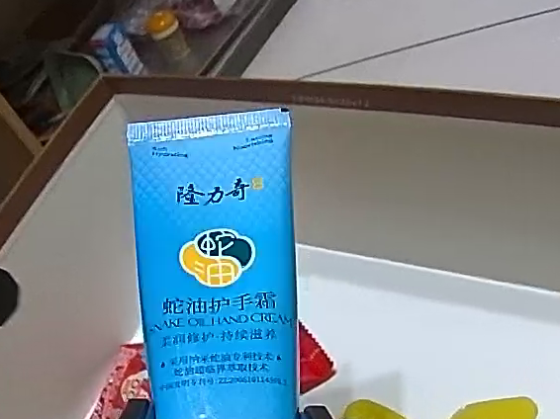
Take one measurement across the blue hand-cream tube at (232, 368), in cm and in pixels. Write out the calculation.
True size ≈ 2.6 cm
Opposite edges: (148, 371), (295, 366)
Apparent size = √((295 - 148)² + (371 - 366)²) = 147 px
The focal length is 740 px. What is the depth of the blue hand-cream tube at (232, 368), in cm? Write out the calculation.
Distance from the camera = focal length · true size / apparent size = 740 · 2.6 / 147 = 13.1 cm
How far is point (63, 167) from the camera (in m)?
0.335
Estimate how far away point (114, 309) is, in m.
0.379
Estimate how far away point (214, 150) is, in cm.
12.5
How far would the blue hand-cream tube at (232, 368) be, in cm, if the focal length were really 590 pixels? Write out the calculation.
Distance from the camera = focal length · true size / apparent size = 590 · 2.6 / 147 = 10.4 cm
